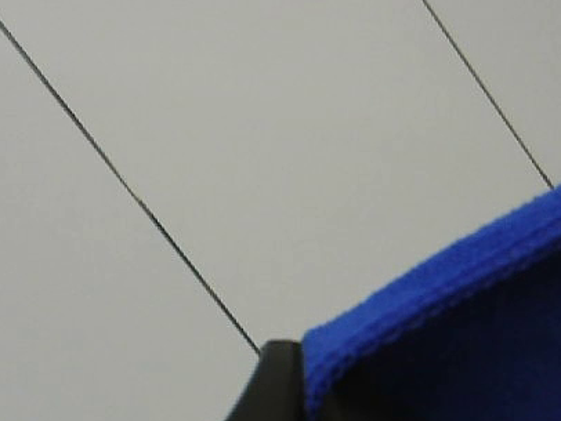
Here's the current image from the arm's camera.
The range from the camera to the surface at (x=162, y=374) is 78.9 cm.
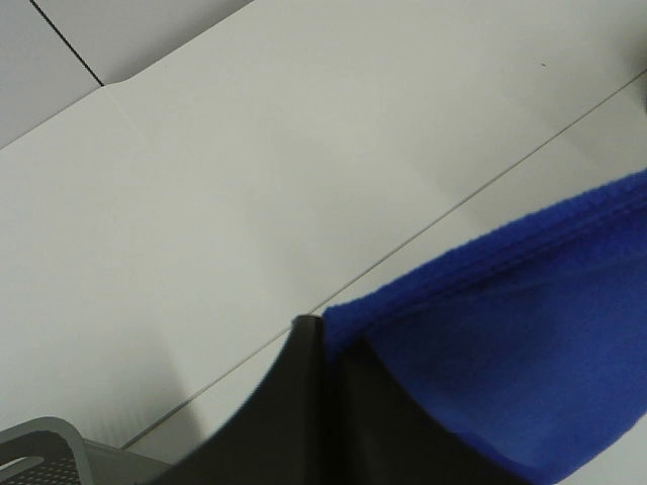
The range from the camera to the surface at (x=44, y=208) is 76.7 cm.
